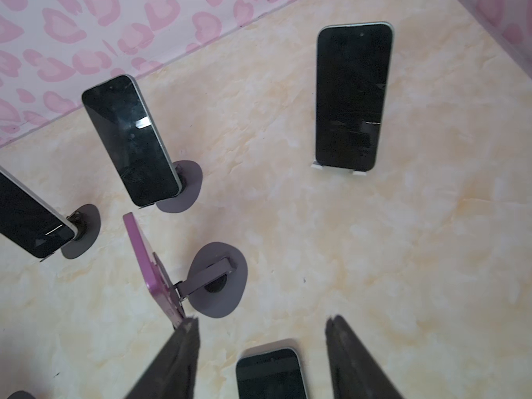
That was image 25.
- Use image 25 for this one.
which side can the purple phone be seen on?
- left
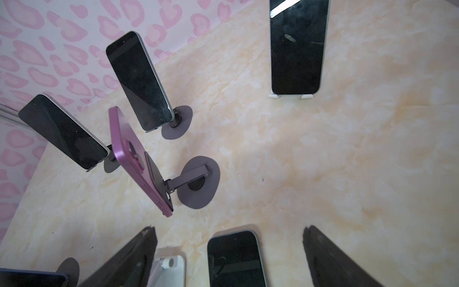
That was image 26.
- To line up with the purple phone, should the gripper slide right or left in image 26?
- left
